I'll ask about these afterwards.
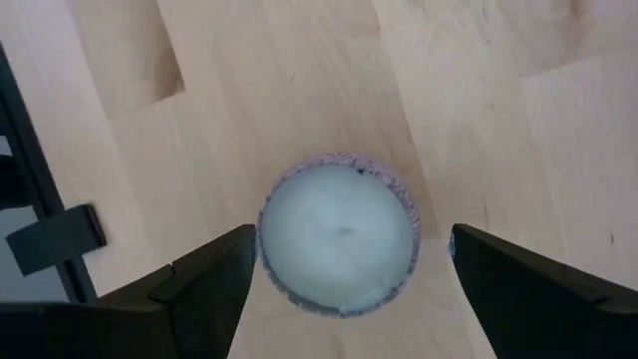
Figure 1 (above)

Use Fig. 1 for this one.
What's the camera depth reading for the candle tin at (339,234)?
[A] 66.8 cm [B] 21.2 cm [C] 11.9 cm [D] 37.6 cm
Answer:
C
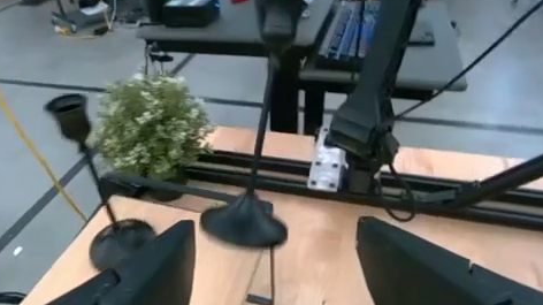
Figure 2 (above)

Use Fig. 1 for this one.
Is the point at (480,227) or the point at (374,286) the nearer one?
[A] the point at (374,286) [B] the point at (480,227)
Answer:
A
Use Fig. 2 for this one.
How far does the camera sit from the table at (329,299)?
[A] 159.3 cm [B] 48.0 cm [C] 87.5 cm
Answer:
B
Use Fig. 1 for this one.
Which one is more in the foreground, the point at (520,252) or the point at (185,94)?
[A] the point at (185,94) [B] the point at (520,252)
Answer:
B
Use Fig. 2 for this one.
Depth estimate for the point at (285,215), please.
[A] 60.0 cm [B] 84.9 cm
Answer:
A
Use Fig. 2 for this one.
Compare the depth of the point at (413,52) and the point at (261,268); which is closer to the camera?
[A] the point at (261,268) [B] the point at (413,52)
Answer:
A
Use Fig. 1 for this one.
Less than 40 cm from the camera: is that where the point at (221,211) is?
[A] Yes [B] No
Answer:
A
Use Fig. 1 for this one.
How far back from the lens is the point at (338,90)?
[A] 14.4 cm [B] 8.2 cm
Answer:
A
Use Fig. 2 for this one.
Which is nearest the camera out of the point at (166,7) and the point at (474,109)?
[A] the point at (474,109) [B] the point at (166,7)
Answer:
B
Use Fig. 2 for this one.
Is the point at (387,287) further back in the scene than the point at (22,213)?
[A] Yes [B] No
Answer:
B
